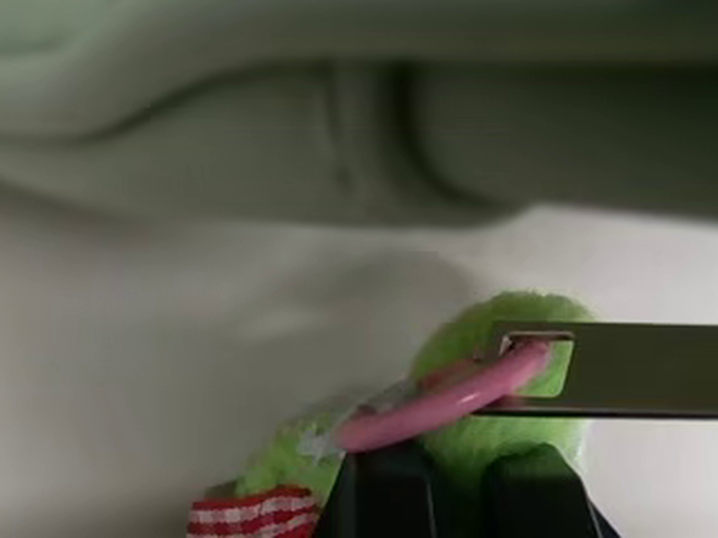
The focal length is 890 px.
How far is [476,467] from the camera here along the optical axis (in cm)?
8.0

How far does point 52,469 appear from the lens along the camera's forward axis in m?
0.096

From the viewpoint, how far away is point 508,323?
0.083 meters

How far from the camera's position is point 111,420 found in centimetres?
9.9

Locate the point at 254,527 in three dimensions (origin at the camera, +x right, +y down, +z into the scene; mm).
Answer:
(-11, 28, 93)

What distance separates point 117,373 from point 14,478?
16mm

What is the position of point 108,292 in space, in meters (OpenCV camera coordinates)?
(-0.028, 0.003, 0.098)

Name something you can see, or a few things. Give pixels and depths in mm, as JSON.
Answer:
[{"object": "green plush keychain", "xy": [539, 308], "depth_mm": 87}]

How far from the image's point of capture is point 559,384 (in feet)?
0.275

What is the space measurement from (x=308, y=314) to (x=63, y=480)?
0.119 ft

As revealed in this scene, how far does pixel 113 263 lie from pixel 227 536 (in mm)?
34

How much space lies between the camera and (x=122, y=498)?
100 mm

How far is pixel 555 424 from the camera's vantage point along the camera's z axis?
0.276ft

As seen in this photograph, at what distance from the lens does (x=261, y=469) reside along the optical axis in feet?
0.351
